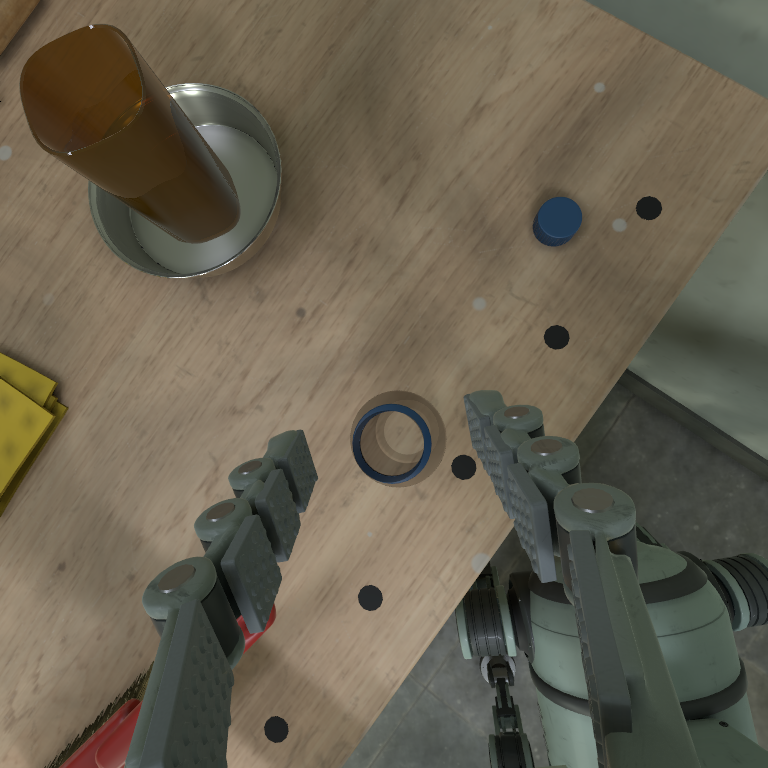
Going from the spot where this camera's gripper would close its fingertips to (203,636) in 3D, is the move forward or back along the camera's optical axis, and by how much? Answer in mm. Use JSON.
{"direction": "back", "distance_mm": 66}

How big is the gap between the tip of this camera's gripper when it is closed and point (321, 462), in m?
0.19

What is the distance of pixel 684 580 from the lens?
521 mm

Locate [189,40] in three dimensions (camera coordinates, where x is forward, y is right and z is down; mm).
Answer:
(366, -169, -299)

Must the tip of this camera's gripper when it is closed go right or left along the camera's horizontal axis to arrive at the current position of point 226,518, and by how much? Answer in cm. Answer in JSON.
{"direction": "left", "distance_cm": 4.3}

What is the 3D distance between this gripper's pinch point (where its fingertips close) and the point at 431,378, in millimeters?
181

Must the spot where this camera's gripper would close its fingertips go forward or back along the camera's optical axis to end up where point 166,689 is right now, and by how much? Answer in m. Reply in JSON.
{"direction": "back", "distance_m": 0.080}

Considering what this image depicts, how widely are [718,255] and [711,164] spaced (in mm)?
304

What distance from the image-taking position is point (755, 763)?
414 millimetres

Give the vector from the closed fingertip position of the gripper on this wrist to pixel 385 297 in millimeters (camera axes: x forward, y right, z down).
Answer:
(184, 0, -94)

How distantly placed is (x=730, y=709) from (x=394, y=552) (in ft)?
1.66

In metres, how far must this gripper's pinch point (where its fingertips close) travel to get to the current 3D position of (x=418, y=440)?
0.17

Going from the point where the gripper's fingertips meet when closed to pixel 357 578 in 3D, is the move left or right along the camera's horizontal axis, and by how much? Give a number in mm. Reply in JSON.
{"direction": "left", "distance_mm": 22}

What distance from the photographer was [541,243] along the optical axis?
1.059ft

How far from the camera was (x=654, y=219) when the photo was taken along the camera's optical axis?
12.45 inches

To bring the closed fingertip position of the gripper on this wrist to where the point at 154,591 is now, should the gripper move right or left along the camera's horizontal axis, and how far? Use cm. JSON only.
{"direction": "left", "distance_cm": 5.1}

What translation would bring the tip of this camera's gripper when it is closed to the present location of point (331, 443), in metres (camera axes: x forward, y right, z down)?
(0.179, -0.042, 0.020)

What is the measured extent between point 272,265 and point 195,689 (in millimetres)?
314

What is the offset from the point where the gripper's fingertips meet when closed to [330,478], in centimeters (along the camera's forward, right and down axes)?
(17.7, -4.3, 4.7)

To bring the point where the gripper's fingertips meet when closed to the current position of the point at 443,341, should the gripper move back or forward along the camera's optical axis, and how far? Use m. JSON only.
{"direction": "forward", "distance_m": 0.177}
